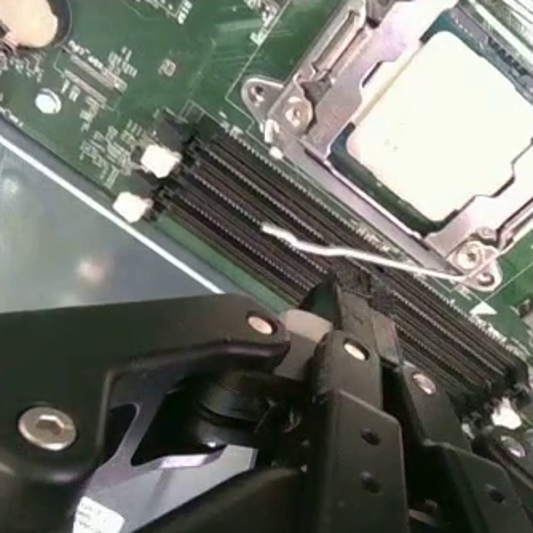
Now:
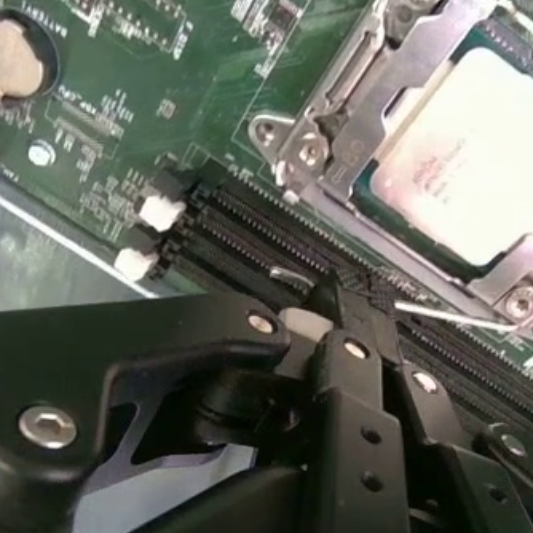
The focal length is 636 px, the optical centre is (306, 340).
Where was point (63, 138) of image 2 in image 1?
[69, 88]
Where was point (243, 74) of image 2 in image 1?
[240, 41]
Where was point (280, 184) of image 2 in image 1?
[267, 141]
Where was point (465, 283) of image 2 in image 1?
[423, 236]
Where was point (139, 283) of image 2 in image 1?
[135, 225]
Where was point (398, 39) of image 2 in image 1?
[377, 19]
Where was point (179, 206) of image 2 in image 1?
[176, 156]
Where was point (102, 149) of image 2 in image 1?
[106, 101]
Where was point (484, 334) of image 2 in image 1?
[437, 283]
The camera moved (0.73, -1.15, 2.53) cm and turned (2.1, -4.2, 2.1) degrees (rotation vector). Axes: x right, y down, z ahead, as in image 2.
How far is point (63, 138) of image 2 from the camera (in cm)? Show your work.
Same point in image 1: (69, 88)
Lens distortion: small
Corrected for the turn = (69, 88) rotated by (-2.1, 4.2, -2.1) degrees = (115, 128)
Disparity in x = 115 − 63 = 52 px
Pixels from centre = 115 − 306 = -191 px
Depth = (focal length × move right − pixels from centre × move ahead) ÷ disparity = (636 × 0.73 − (-191) × 2.53) ÷ 52 = (464.28 − (-483.23)) ÷ 52 = 947.51 ÷ 52 = 18.2 cm
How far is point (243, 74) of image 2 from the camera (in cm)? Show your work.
Same point in image 1: (240, 41)
Lens distortion: small
Corrected for the turn = (240, 41) rotated by (-2.1, 4.2, -2.1) degrees = (277, 72)
Disparity in x = 277 − 243 = 34 px
Pixels from centre = 277 − 306 = -29 px
Depth = (focal length × move right − pixels from centre × move ahead) ÷ disparity = (636 × 0.73 − (-29) × 2.53) ÷ 34 = (464.28 − (-73.37)) ÷ 34 = 537.65 ÷ 34 = 15.8 cm
